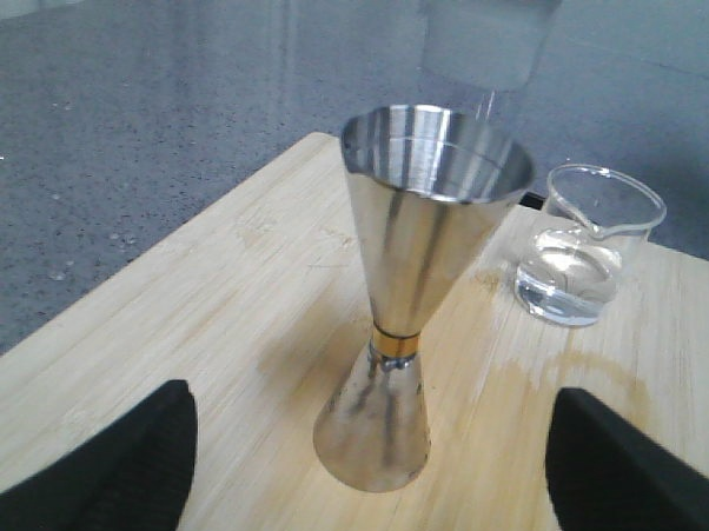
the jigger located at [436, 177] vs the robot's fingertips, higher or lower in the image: Higher.
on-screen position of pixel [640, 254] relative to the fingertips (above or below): Above.
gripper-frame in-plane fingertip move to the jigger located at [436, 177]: Right 17 mm, then up 38 mm.
